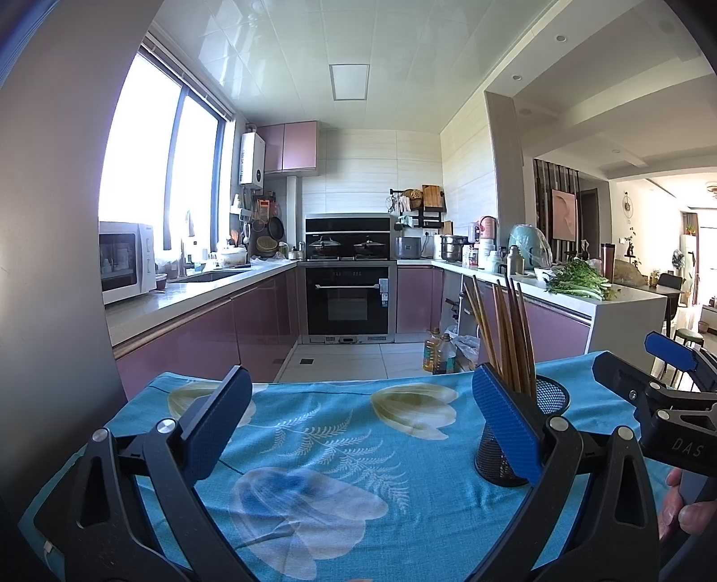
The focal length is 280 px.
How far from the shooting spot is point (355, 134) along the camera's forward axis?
284.5cm

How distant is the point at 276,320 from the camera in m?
1.886

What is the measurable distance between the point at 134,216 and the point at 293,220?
6.262 feet

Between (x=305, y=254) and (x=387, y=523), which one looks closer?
(x=387, y=523)

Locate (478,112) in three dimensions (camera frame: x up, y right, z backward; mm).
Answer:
(1491, 981, -1819)

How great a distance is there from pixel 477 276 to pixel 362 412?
1.352 m

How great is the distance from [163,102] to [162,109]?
57mm

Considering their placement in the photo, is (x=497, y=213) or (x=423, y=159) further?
(x=423, y=159)

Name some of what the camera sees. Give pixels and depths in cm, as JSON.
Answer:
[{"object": "table", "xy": [313, 447], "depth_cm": 28.7}, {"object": "oven", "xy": [347, 299], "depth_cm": 257.3}, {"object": "cup", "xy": [551, 399], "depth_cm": 22.0}, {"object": "microwave", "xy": [126, 261], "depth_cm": 63.8}]

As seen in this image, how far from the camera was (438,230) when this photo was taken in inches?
118.79

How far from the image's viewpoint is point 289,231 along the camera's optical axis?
294.9cm

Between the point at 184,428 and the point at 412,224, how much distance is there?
3.067 m

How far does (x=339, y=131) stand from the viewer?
2.832 metres

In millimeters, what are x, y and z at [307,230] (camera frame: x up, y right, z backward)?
(629, -580, -2887)

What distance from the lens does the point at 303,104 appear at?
213.5 cm

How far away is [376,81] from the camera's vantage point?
1.783 meters

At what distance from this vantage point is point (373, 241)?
278.5cm

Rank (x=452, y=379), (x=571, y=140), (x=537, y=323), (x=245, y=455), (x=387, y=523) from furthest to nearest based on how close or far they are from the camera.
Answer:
(x=571, y=140), (x=537, y=323), (x=452, y=379), (x=245, y=455), (x=387, y=523)
